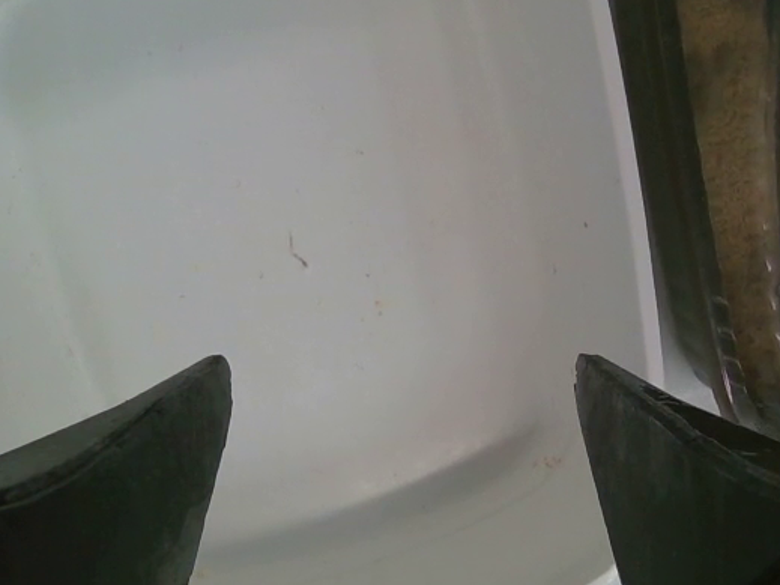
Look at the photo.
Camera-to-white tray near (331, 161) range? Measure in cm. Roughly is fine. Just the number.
29
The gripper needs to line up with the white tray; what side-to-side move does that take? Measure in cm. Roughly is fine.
4 to the left
